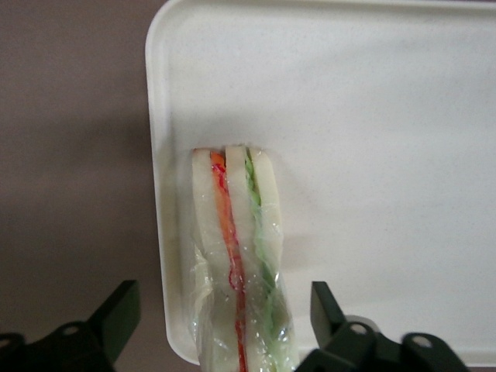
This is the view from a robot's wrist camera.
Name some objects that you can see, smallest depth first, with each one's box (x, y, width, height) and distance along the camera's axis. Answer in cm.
plastic wrapped sandwich: [192, 146, 106, 226]; 14.6 cm
white tray: [146, 0, 350, 366]; 19.4 cm

